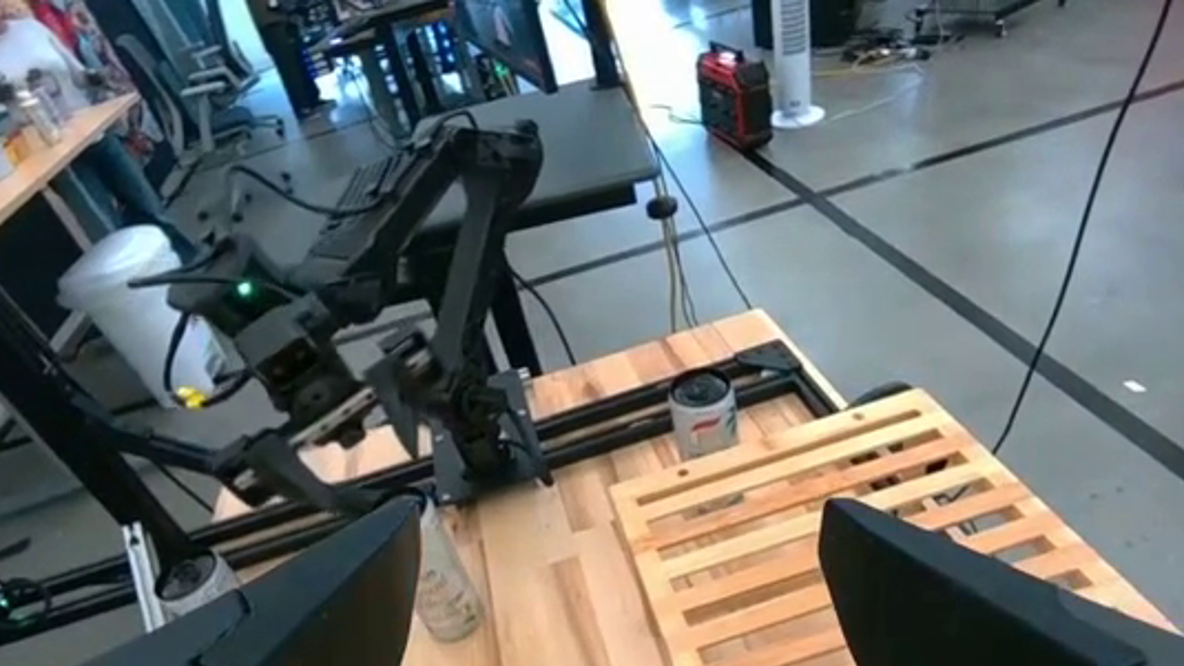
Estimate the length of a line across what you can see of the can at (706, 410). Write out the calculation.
Physical size: about 5.7 cm
Edge pixels: (671, 419), (735, 403)
Apparent size = sqrt((735 - 671)^2 + (419 - 403)^2) = 66 px
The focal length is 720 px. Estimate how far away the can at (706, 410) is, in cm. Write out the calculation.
Depth = focal length * physical size / apparent size = 720 * 5.7 / 66 = 62.2 cm
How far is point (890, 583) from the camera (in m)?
0.09
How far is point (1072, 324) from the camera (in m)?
2.06
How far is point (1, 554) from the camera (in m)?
2.37
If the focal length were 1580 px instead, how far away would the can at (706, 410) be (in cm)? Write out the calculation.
Depth = focal length * physical size / apparent size = 1580 * 5.7 / 66 = 136.5 cm
